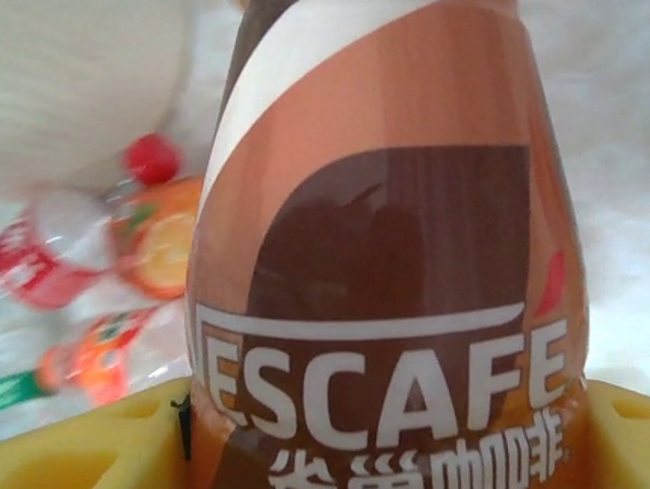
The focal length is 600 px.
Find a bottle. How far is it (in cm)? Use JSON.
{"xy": [387, 312], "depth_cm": 5.6}
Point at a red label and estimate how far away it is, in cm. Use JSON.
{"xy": [41, 279], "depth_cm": 34.6}
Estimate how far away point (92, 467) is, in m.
0.07
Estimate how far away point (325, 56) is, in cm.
6.1
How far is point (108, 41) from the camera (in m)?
0.34
